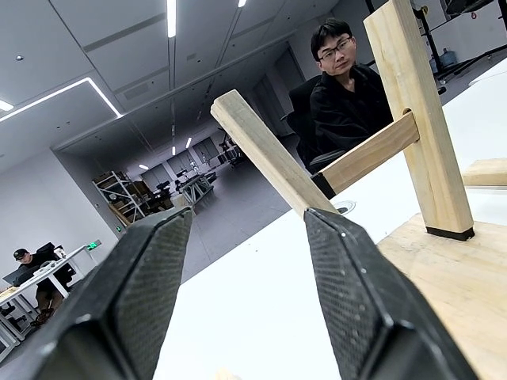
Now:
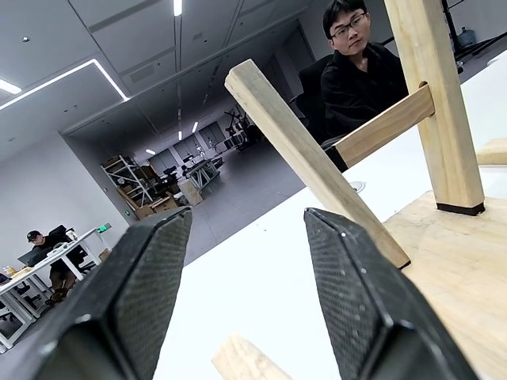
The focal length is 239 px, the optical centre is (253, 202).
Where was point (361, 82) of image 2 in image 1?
[349, 102]
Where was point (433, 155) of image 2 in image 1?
[420, 180]
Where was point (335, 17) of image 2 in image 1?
[322, 41]
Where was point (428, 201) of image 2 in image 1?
[418, 224]
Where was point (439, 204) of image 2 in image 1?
[428, 228]
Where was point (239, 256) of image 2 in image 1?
[230, 278]
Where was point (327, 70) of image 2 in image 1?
[316, 90]
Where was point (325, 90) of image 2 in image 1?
[315, 109]
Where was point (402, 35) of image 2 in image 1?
[385, 64]
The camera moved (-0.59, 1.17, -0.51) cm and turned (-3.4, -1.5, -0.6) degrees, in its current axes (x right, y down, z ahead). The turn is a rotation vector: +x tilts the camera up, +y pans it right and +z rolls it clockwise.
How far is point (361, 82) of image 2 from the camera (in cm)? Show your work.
In image 1: (349, 102)
Lens distortion: small
Corrected for the turn = (349, 102) rotated by (3.4, 1.5, 0.6) degrees = (360, 85)
Shift in y = 85 − 82 = 3 px, too small to triangulate
Depth ≈ 120.5 cm
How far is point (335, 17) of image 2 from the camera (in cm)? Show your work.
In image 1: (322, 41)
Lens distortion: small
Corrected for the turn = (322, 41) rotated by (3.4, 1.5, 0.6) degrees = (334, 19)
Shift in y = 19 − 17 = 2 px, too small to triangulate
Depth ≈ 111.3 cm
